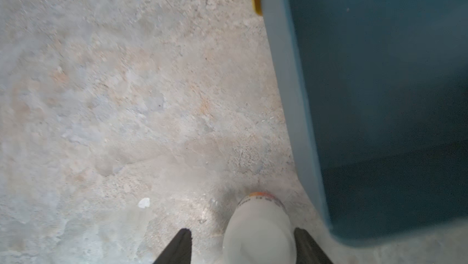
Measured from the camera, the white paint can at <260, 244> is 3 inches away.
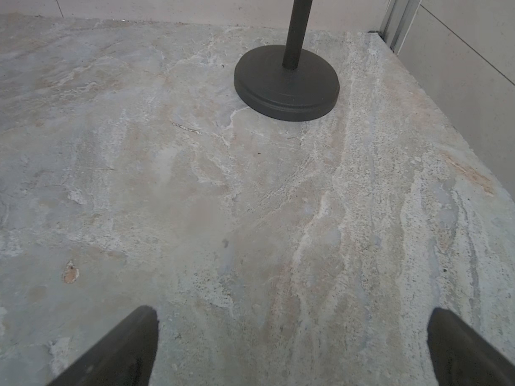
Measured from the camera, the black round-based stand at <287, 83> is 11 inches away.
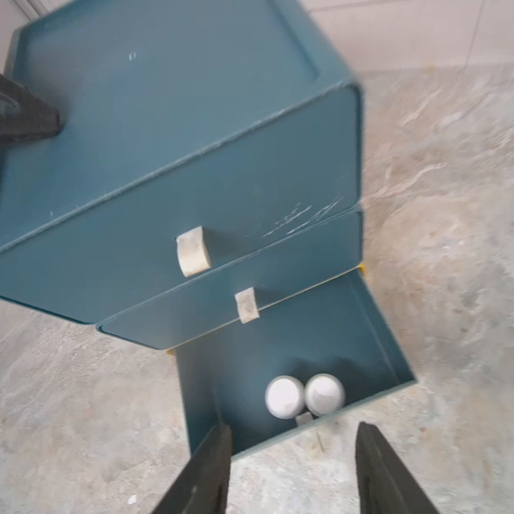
Measured from the camera, the bottom drawer at <383, 343> is 11 inches away.
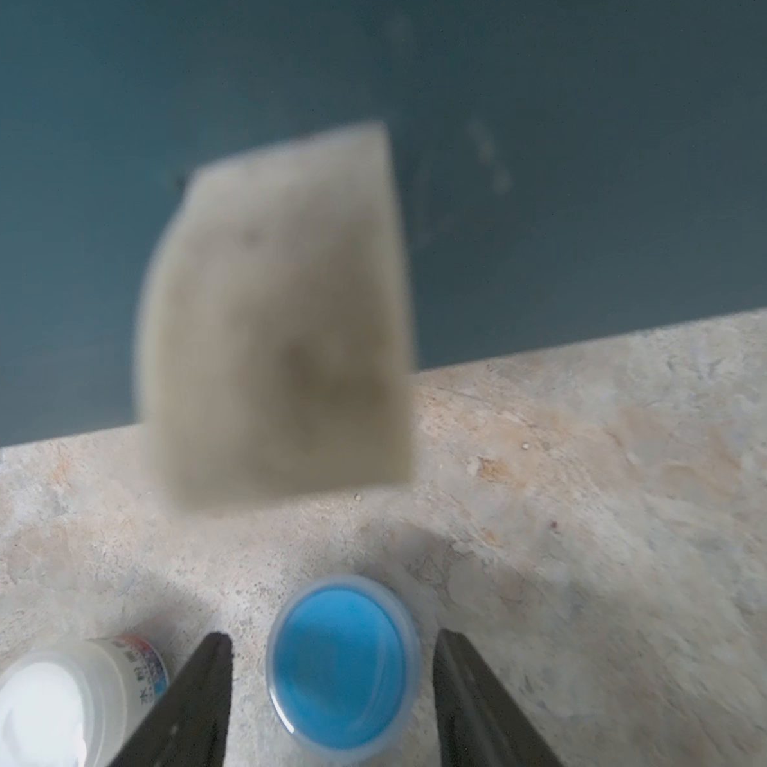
Measured from the camera, the white can at <48, 711> is 4 inches away.
